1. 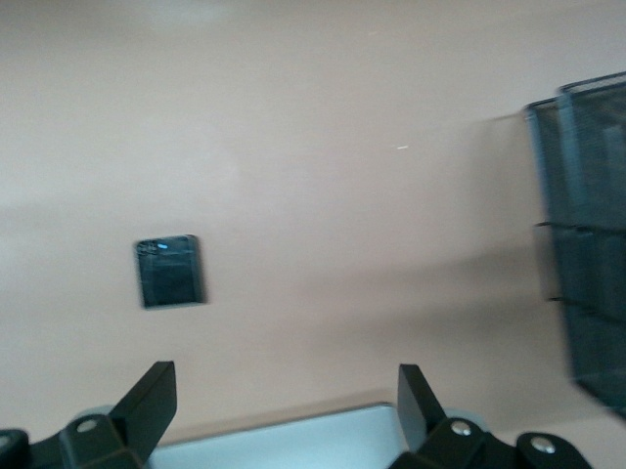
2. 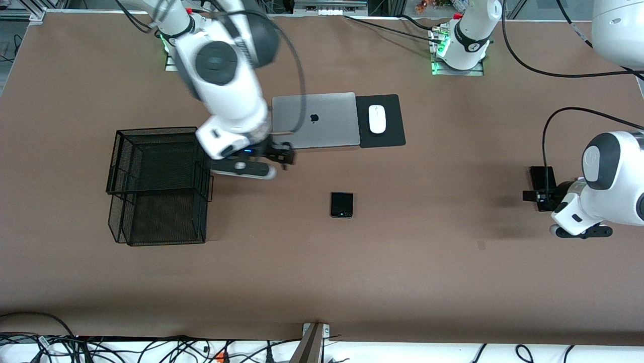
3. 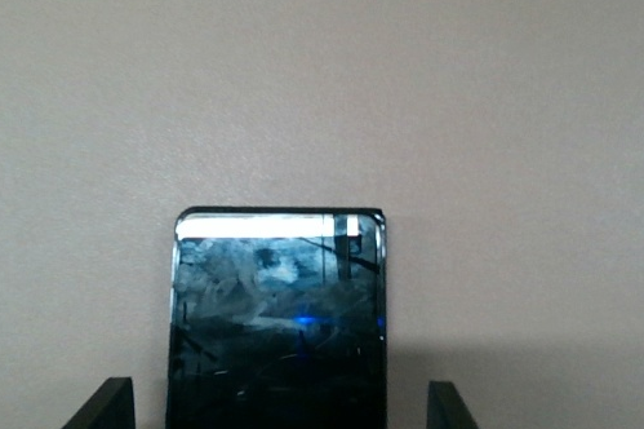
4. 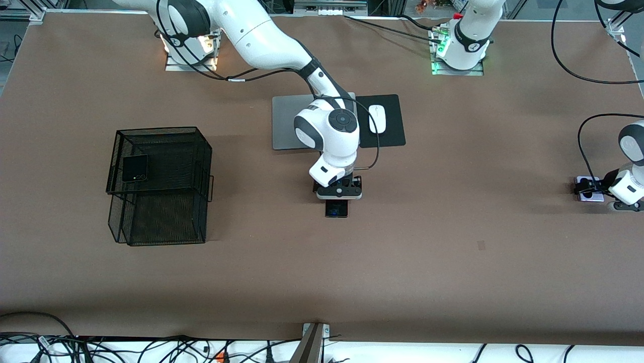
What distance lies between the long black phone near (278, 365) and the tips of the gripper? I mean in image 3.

1.2 centimeters

